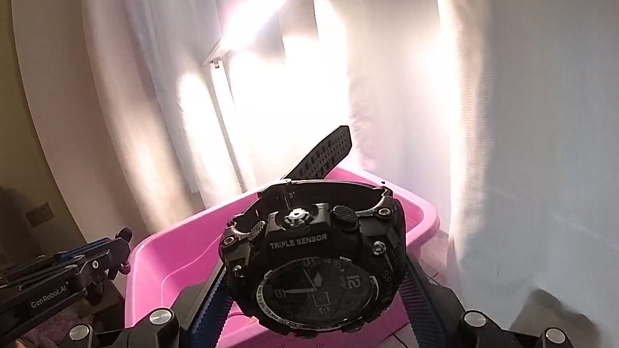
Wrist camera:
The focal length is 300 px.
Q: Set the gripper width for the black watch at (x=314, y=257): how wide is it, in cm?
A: approximately 6.6 centimeters
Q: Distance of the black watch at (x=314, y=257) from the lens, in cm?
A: approximately 9.3 centimeters
